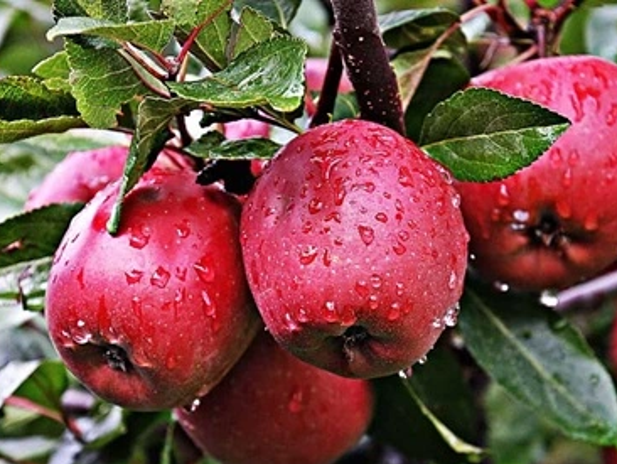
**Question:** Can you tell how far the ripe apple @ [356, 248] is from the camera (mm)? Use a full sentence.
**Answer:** From the viewpoint of this photo, the ripe apple @ [356, 248] is 495 mm away.

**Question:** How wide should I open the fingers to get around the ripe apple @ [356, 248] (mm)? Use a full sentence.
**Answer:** To fit around the ripe apple @ [356, 248], the fingers should spread 73 mm.

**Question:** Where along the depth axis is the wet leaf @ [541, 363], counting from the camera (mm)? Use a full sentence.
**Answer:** The estimated depth of the wet leaf @ [541, 363] from the camera is 639 mm.

